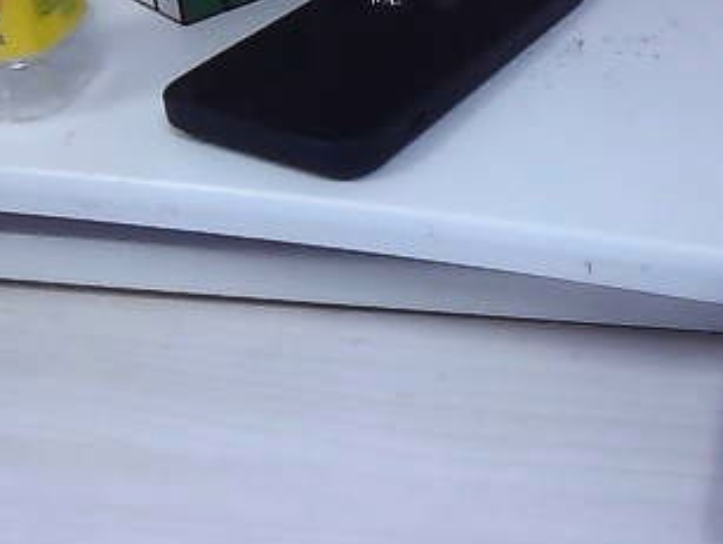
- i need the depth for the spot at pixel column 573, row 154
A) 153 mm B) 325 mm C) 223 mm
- B) 325 mm
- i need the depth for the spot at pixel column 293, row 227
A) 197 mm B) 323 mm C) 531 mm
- B) 323 mm
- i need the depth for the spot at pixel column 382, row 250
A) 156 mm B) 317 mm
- B) 317 mm
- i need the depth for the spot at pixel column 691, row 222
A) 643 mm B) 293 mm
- B) 293 mm
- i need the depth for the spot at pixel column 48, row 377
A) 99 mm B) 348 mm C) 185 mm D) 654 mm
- B) 348 mm
